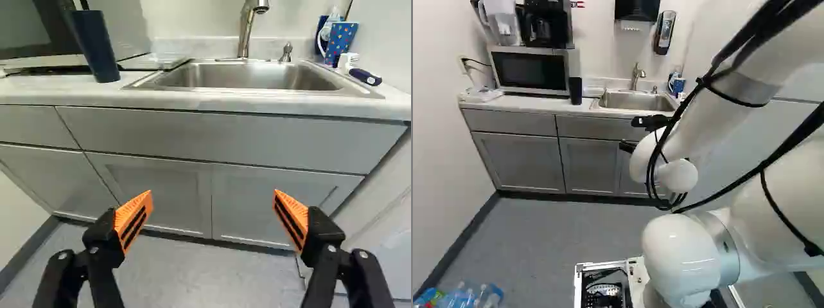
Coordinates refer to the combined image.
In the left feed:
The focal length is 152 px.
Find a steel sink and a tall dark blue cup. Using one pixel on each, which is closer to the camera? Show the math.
Steel sink: pixel (257, 77), depth ≈ 67.8 cm
Tall dark blue cup: pixel (95, 46), depth ≈ 38.0 cm
Comparison: 38.0 < 67.8
Closer to the camera: tall dark blue cup
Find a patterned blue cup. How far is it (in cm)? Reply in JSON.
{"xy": [340, 41], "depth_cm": 53.9}
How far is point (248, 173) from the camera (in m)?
0.475
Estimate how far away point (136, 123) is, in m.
0.422
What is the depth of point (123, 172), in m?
0.572
